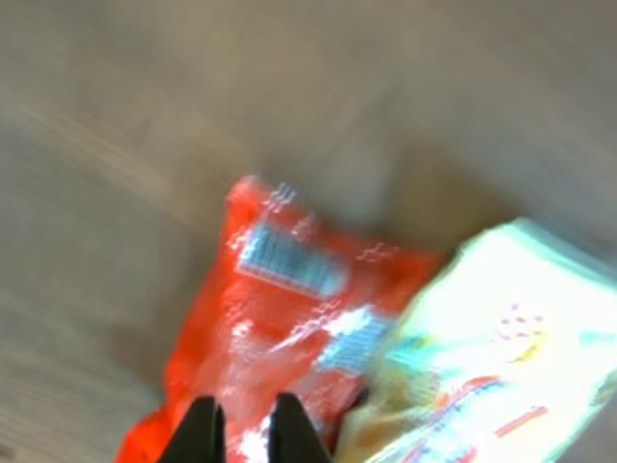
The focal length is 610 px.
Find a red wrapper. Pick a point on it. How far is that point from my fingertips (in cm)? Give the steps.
Where the fingertips would meet: at (242, 427), depth ≈ 9.5 cm
Red wrapper: at (309, 290), depth ≈ 25.1 cm
Ahead = object depth - fingertip depth = 25.1 - 9.5 = 15.6 cm
Right of the fingertips ≈ 2.6 cm
Down from the fingertips ≈ -0.1 cm
Distance = sqrt(ahead^2 + right^2 + down^2) = sqrt(15.6^2 + 2.6^2 + (-0.1)^2) = 15.8 cm
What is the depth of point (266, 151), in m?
0.263
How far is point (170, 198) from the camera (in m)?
0.261
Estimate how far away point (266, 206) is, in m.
0.259
